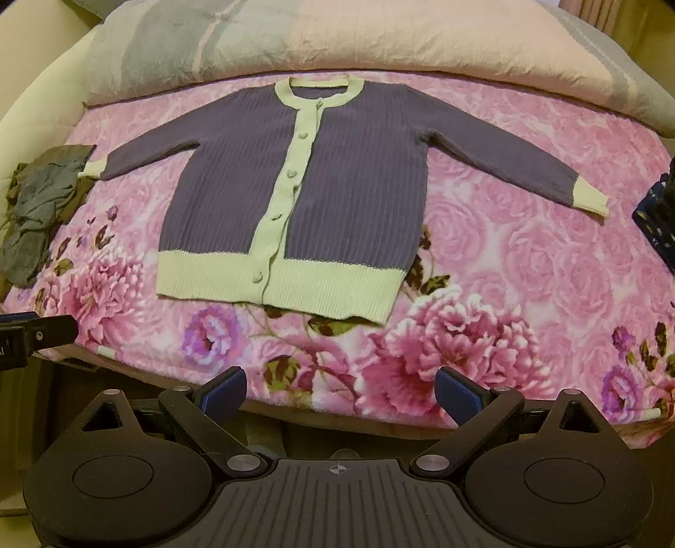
the duvet at (382, 33) z-depth (cm) ... 61.7
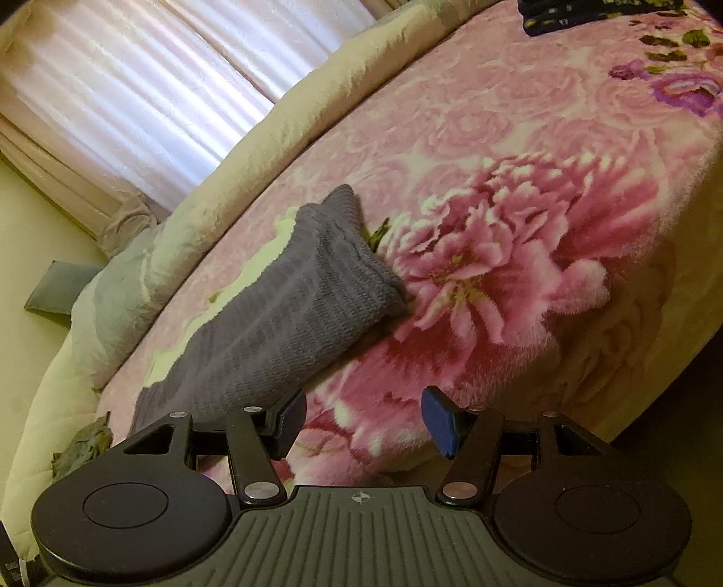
the spot at pixel (97, 272) z-depth (cm) ... 138.5
